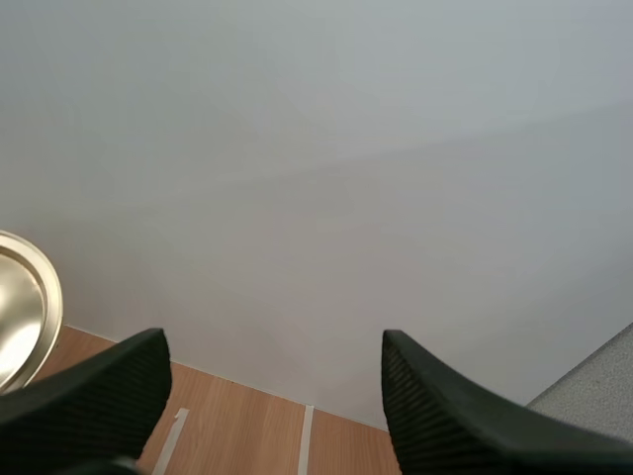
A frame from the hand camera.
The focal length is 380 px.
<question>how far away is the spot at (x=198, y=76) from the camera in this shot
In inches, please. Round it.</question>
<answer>~12 inches</answer>
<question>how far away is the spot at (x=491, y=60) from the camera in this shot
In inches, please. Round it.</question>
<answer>~11 inches</answer>
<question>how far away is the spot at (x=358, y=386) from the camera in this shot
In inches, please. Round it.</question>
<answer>~20 inches</answer>
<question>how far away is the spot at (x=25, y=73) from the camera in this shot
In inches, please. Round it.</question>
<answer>~13 inches</answer>
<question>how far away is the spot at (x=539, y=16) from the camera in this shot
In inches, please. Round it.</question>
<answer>~10 inches</answer>
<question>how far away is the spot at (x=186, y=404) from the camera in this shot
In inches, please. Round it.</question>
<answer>~19 inches</answer>
